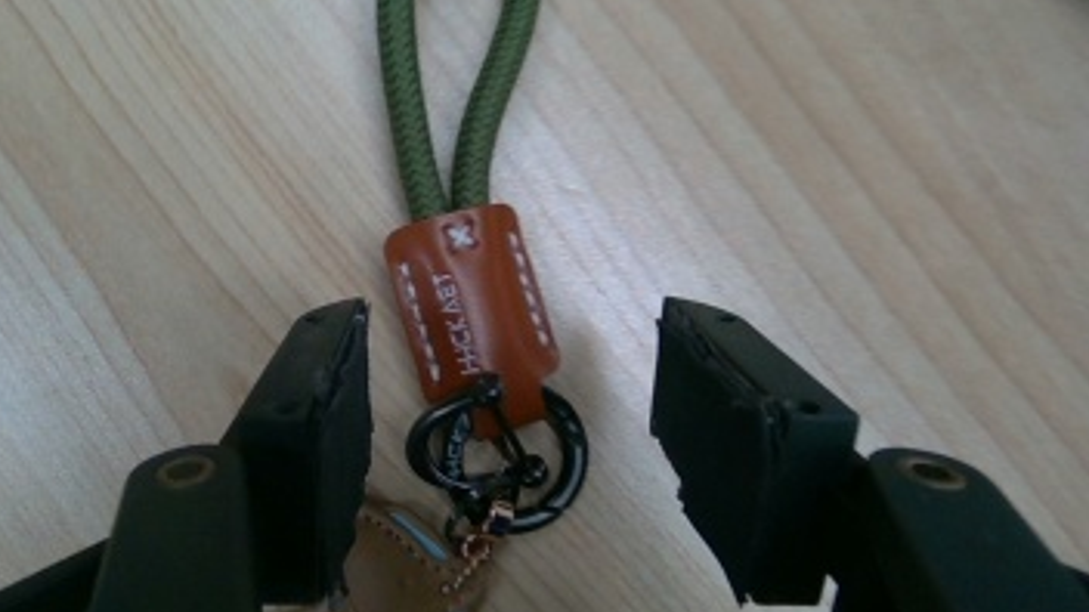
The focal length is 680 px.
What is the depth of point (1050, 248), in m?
0.133
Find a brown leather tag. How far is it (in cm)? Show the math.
Location: (468, 298)
Edges: (408, 341), (542, 303)
Size in the image = √((542 - 408)² + (341 - 303)²) = 139 px
Actual size ≈ 2.5 cm
Depth = focal length × actual size / size in the image = 680 × 2.5 / 139 = 12.2 cm
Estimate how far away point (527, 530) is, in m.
0.121
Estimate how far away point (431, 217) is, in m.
0.116
